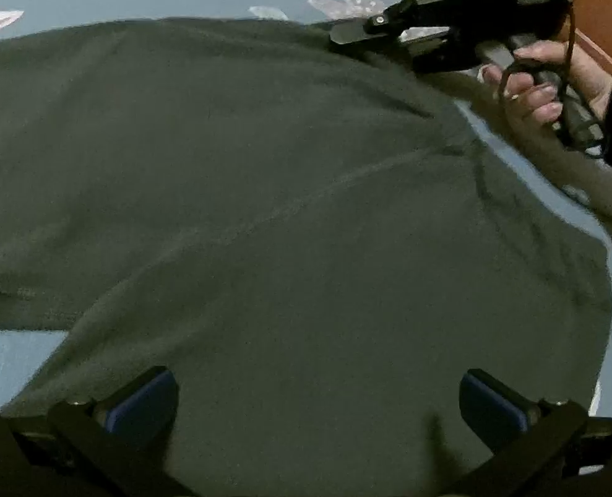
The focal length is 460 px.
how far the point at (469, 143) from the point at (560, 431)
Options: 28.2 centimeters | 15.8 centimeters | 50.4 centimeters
28.2 centimeters

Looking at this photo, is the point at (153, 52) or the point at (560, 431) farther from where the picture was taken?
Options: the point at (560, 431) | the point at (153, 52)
the point at (153, 52)

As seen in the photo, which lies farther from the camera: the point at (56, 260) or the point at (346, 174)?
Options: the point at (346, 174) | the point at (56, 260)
the point at (346, 174)

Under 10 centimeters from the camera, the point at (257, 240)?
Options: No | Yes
No

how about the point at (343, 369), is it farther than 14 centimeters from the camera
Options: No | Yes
Yes

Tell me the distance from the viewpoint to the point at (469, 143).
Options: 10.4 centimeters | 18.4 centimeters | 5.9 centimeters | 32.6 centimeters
32.6 centimeters

